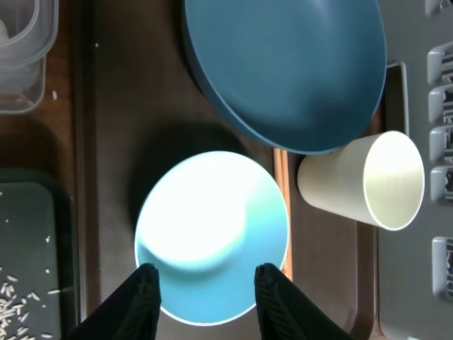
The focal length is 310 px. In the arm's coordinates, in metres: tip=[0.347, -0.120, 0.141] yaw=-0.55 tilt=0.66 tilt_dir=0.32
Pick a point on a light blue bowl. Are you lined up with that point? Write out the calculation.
Light blue bowl: at (212, 229)
Spot straight below the gripper: (114, 221)
Gap right in the picture ≈ 0.079 m
Gap up in the picture ≈ -0.010 m
Picture right, in the arm's axes = (cos(yaw), sin(yaw)) = (cos(-0.55), sin(-0.55)) = (0.853, -0.523)
Picture up, in the arm's axes = (-sin(yaw), cos(yaw)) = (0.523, 0.853)
Move = gap right · picture right + gap up · picture up = 0.079 · (0.853, -0.523) + (-0.010) · (0.523, 0.853) = (0.062, -0.050) m
New position = tip + move = (0.347, -0.120) + (0.062, -0.050) = (0.409, -0.170) m
Length of the move = √(0.062² + (-0.050)²) = 0.080 m
Lined up (within 0.02 m)? 0.080 ≥ 0.02, so no
